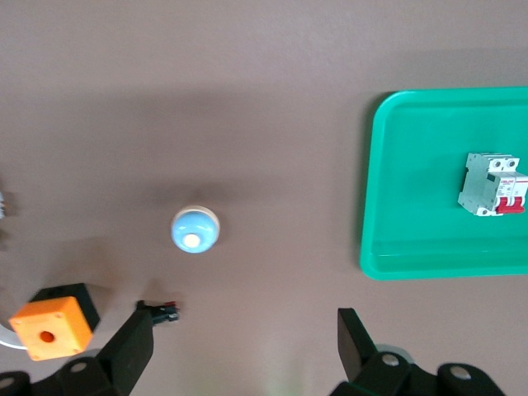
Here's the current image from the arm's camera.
How far in front of the tool tip does the circuit breaker at (x=492, y=185) sit along the gripper's pointing direction, ignoring sideways offset? Report lengths in mm. A rough figure will do.
222 mm
how far to strafe and how far to raise or lower to aim at the circuit breaker at (x=492, y=185)
Report lengths in mm. A rough figure will do.
Right: 286 mm / up: 51 mm
